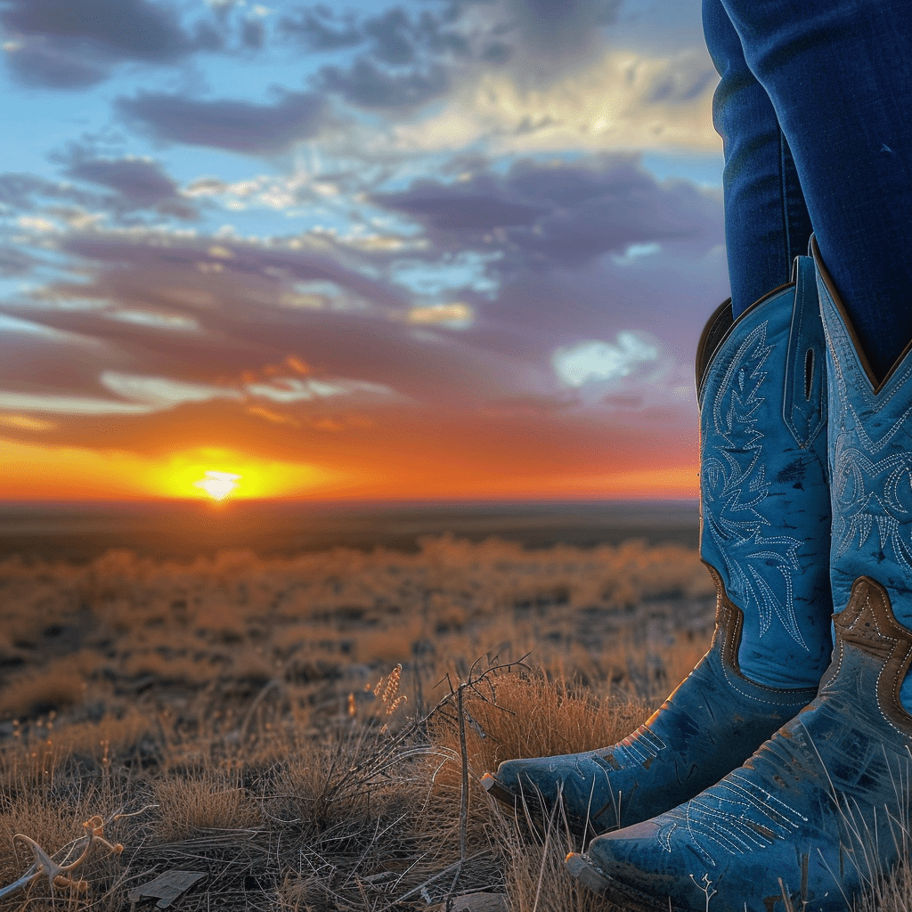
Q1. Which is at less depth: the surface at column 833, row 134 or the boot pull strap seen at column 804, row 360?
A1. the surface at column 833, row 134

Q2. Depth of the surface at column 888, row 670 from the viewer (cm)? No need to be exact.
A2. roughly 52 cm

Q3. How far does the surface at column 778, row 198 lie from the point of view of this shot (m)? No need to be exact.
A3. roughly 0.64 m

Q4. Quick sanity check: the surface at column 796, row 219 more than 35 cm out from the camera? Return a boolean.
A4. true

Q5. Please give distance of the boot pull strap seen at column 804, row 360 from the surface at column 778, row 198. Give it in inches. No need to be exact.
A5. roughly 4 in

